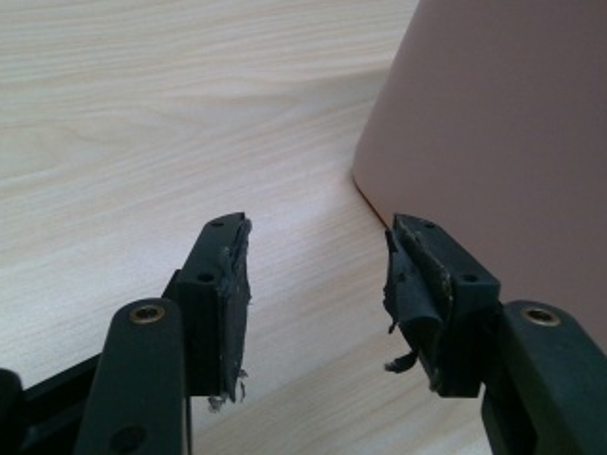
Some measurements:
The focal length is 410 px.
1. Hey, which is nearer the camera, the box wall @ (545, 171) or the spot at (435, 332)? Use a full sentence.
Between the box wall @ (545, 171) and the spot at (435, 332), the lens is nearest to the spot at (435, 332).
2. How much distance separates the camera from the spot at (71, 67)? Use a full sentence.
Seen from the camera, the spot at (71, 67) lies at a depth of 207 millimeters.
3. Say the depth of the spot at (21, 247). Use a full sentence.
The distance between the camera and the spot at (21, 247) comes out to 148 millimeters.
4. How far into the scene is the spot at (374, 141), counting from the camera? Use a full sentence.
The estimated depth of the spot at (374, 141) from the camera is 174 millimeters.
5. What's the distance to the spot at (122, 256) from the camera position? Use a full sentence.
The spot at (122, 256) lies at roughly 155 millimeters from the camera.
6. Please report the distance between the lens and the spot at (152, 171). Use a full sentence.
The distance between the camera and the spot at (152, 171) comes out to 181 millimeters.
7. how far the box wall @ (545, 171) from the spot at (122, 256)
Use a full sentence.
distance from the box wall @ (545, 171) to the spot at (122, 256) is roughly 144 millimeters
